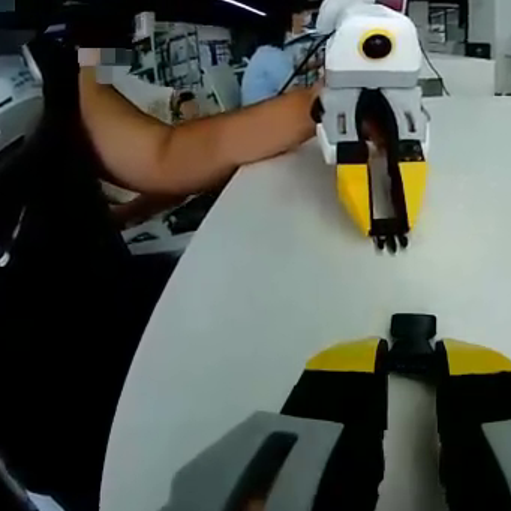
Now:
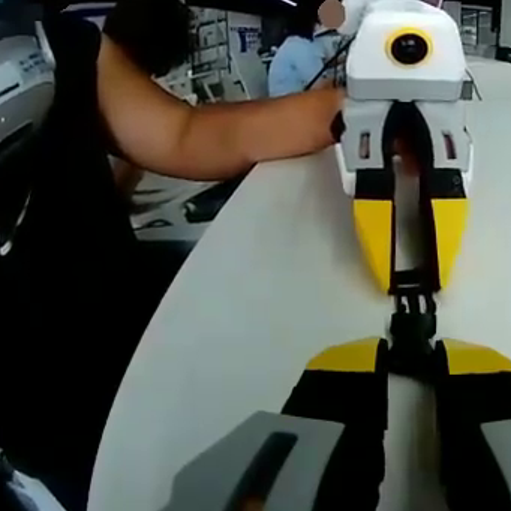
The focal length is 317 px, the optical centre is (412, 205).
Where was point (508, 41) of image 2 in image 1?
[476, 36]
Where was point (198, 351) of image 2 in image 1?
[202, 327]
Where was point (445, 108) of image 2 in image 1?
[406, 93]
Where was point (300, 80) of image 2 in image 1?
[272, 87]
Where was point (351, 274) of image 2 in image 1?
[336, 249]
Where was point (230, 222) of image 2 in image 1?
[218, 223]
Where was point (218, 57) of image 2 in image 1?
[189, 72]
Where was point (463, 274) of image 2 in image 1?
[437, 241]
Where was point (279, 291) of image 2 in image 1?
[273, 269]
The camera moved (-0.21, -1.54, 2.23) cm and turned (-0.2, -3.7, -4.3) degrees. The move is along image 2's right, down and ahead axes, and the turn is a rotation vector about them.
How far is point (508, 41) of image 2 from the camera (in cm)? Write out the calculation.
Same point in image 1: (476, 36)
Lens distortion: too large to triangulate
Depth by eye ~ 452.5 cm
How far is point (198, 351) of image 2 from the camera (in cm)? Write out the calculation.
Same point in image 1: (202, 327)
Lens distortion: too large to triangulate
Depth by eye ~ 11.6 cm
